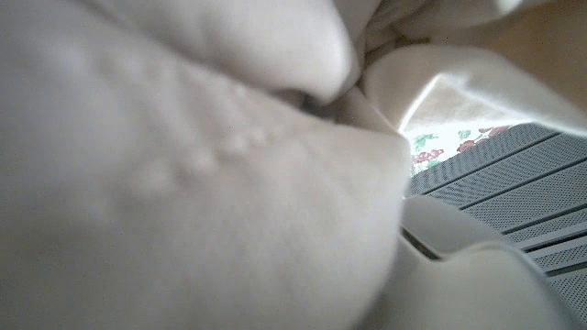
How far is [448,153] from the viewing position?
615 mm
